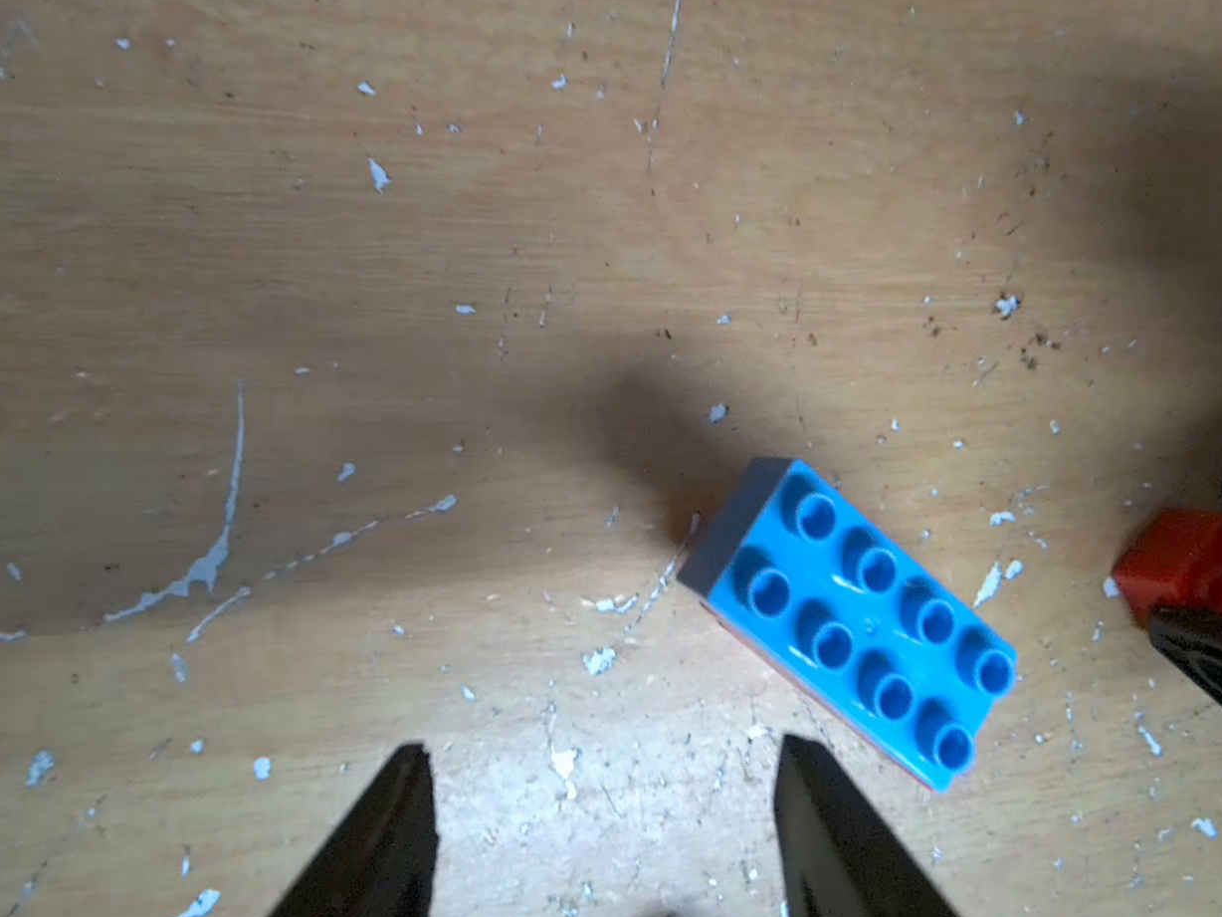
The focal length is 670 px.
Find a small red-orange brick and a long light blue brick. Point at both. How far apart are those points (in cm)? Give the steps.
Small red-orange brick: at (1189, 575), depth ≈ 20.0 cm
Long light blue brick: at (858, 618), depth ≈ 15.1 cm
Offset in the image plane ≈ 11.8 cm
Depth offset = 20.0 - 15.1 = 4.9 cm
Straight-line distance = √(offset in the image plane² + depth offset²) = √(11.8² + 4.9²) = 12.8 cm
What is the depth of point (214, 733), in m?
0.16
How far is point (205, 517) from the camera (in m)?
0.16
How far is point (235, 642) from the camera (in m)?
0.16
